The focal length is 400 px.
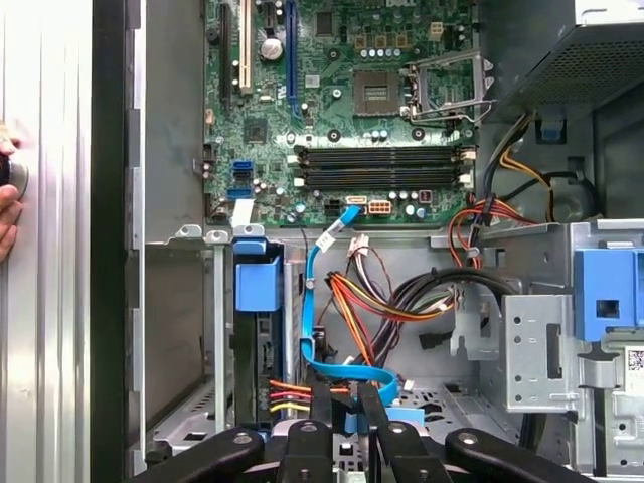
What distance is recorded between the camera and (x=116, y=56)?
210 mm

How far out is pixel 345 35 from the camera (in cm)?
35.5

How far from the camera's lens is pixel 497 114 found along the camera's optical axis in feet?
1.115

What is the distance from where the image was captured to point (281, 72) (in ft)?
1.192

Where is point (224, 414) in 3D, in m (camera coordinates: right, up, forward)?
(-0.055, -0.094, 0.222)

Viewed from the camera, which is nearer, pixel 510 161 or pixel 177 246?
pixel 177 246

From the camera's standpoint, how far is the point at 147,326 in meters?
0.264

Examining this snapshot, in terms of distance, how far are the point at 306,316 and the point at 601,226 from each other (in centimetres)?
18.9

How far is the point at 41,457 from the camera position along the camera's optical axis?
1.276 feet

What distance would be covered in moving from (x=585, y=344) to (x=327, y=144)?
0.815ft

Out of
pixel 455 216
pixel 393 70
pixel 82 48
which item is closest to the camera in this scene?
pixel 455 216

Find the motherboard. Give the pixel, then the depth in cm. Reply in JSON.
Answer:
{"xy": [342, 112], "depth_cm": 35.9}

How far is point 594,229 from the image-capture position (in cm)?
20.2

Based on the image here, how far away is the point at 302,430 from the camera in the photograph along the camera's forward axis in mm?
109

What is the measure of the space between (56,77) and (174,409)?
345 millimetres

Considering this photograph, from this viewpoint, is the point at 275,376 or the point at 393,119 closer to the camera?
the point at 275,376

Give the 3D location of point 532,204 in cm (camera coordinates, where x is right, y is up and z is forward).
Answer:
(18.9, 3.8, 35.5)

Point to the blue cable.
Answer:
(307, 303)

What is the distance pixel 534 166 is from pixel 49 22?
1.608ft
